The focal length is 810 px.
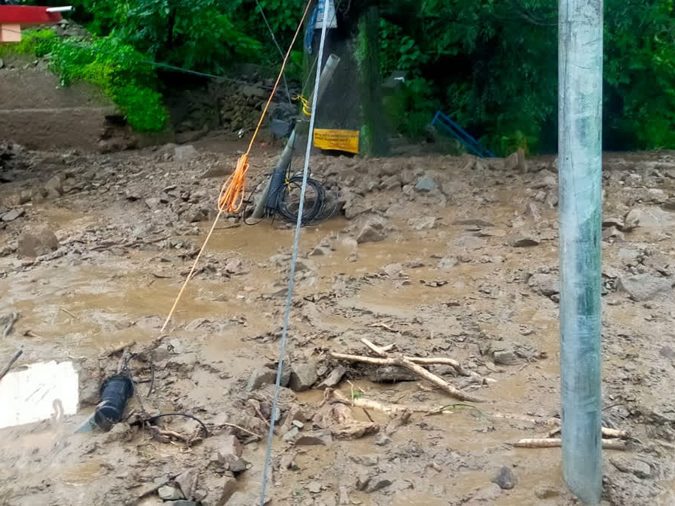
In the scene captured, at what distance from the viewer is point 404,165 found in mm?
9869

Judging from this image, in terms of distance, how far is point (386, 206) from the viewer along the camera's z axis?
8.64 meters

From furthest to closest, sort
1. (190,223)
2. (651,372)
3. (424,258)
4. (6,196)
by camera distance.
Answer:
(6,196) > (190,223) > (424,258) > (651,372)

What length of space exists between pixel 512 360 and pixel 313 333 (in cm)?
137

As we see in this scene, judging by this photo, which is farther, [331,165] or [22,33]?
[22,33]

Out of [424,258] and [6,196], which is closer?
[424,258]

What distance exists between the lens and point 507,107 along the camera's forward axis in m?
14.1

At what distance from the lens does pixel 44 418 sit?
180 inches

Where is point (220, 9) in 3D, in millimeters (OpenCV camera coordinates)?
(-1971, -4094, 13697)

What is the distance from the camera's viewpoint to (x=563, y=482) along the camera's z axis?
3.67m

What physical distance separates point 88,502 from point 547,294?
370 cm

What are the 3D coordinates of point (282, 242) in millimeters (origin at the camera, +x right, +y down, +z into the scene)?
(-537, -102, 7942)

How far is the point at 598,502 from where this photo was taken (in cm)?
357

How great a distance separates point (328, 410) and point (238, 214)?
451 centimetres

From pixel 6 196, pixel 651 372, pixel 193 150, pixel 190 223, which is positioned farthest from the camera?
pixel 193 150

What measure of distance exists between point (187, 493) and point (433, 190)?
5.67 meters

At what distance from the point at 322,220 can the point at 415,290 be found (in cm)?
234

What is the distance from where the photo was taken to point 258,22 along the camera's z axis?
51.7 ft

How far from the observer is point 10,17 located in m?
9.98

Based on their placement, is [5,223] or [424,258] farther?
[5,223]

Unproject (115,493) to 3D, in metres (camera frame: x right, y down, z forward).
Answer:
(-1.03, 1.12, 3.80)

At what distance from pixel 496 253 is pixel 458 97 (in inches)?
333

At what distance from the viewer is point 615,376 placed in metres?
4.74
